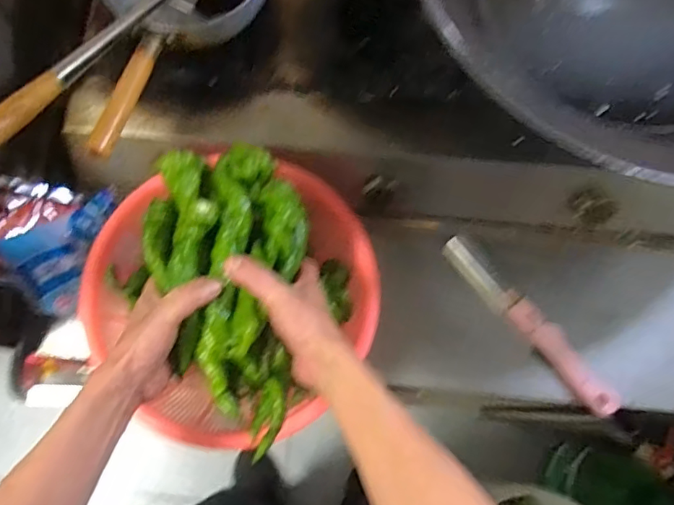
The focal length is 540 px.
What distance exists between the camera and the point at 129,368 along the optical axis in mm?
450

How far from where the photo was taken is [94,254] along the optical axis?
598 millimetres

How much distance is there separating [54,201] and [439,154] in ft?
1.655

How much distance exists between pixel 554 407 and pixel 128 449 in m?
1.048

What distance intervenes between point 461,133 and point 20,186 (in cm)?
55.7

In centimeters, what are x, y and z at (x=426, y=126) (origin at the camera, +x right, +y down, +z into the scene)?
(11.2, -16.0, 69.0)

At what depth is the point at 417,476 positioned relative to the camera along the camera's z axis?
390mm

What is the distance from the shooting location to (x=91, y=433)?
1.389 feet

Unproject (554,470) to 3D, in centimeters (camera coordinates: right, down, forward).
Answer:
(49.2, 49.7, 126.0)

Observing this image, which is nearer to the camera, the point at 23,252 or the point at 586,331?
the point at 23,252

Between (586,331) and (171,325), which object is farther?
(586,331)

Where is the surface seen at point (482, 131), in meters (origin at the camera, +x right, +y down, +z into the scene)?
(0.179, -0.149, 0.677)

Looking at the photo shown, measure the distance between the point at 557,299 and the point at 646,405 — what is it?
0.604 feet

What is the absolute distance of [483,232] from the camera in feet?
2.353

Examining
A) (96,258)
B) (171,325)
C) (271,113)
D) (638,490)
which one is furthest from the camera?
(638,490)

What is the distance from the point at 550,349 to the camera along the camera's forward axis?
2.255ft

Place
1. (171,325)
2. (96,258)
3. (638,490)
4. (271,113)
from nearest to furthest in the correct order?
(171,325)
(96,258)
(271,113)
(638,490)

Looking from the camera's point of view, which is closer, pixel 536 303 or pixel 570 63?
pixel 570 63

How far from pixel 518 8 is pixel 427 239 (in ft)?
0.969

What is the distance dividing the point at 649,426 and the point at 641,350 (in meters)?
0.634

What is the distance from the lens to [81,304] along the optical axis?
591 mm

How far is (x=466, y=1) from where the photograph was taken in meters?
0.626

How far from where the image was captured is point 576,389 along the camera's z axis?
0.679m
